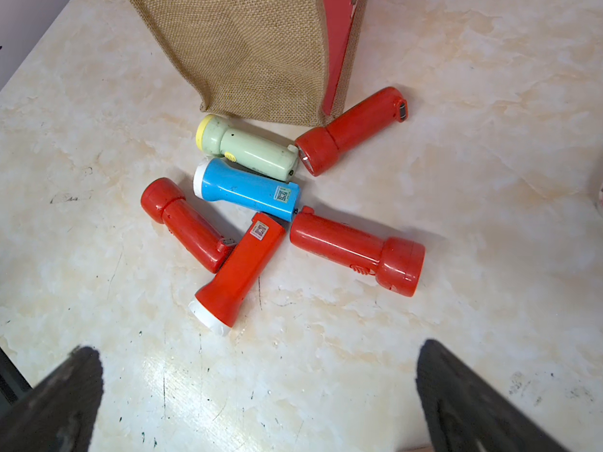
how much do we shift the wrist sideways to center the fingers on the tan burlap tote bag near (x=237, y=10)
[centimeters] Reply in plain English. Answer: It comes to 2.0 cm to the left.
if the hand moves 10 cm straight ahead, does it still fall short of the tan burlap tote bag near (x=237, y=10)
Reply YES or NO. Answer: YES
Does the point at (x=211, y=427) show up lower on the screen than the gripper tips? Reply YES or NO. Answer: YES.
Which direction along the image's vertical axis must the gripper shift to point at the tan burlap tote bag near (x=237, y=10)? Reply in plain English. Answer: Up, toward the tan burlap tote bag near (x=237, y=10).
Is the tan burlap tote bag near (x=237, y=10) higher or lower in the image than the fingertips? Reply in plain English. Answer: The tan burlap tote bag near (x=237, y=10) is higher in the image.
